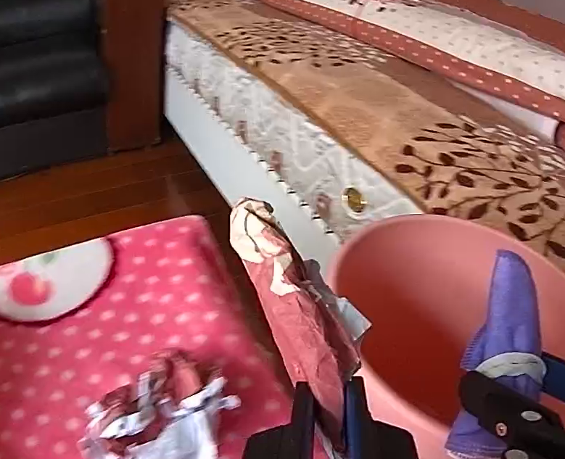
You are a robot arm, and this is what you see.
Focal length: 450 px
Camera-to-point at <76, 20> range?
1.396 m

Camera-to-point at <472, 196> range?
0.465 m

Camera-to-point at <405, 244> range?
0.365 m

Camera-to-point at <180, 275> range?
0.314 m

